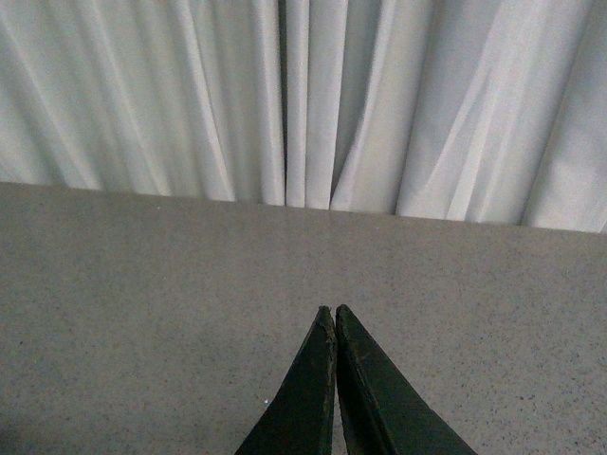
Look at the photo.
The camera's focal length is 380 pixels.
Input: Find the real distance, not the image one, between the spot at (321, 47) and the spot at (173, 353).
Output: About 37.9 centimetres.
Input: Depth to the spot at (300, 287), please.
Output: About 45.3 centimetres.
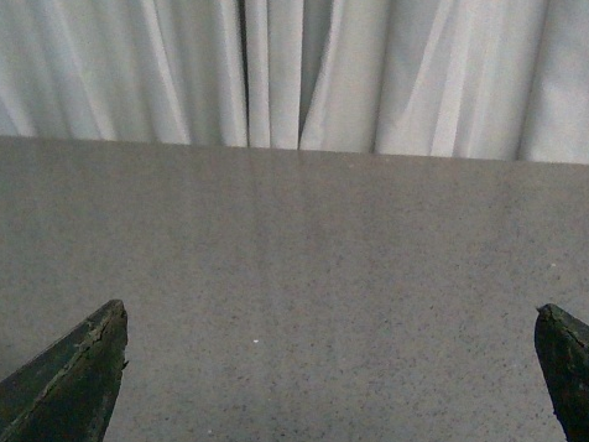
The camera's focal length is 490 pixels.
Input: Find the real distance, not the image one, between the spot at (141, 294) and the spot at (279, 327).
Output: About 13.2 centimetres.
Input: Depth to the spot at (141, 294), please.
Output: About 44.2 centimetres.
